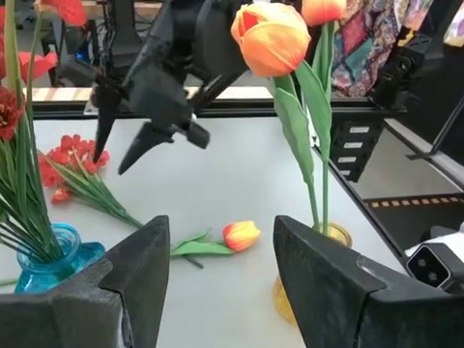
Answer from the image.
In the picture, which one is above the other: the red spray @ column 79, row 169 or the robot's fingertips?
the red spray @ column 79, row 169
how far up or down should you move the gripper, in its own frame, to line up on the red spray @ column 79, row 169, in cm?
9.7 cm down
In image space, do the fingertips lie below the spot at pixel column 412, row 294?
no
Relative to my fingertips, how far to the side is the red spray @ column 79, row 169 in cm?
18.6 cm to the left
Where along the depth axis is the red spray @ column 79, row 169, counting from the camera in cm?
47.9 cm
